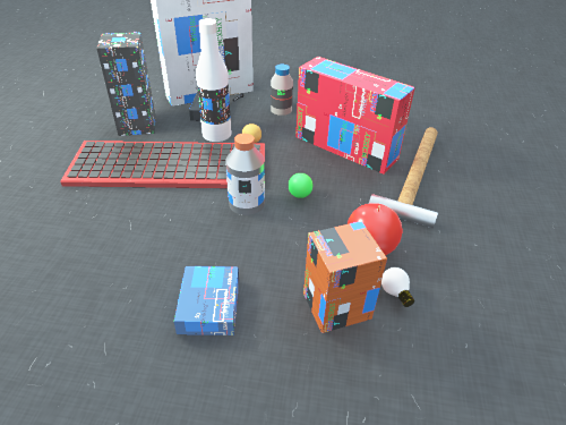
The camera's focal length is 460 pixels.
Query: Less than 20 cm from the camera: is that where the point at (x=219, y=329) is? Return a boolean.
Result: false
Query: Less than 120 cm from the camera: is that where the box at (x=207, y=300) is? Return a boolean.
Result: true
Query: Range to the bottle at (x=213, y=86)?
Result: It's 84.9 cm away.
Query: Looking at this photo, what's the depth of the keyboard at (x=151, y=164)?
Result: The camera is 83.8 cm from the keyboard at (x=151, y=164).
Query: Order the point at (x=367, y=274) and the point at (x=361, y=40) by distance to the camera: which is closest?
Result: The nearer one is the point at (x=367, y=274).
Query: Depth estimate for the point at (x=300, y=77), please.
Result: 85.7 cm from the camera.
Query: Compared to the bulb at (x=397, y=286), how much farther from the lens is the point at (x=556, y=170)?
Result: The point at (x=556, y=170) is 25.9 cm farther back.
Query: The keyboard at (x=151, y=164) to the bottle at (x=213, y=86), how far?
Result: Best guess: 18.6 cm.
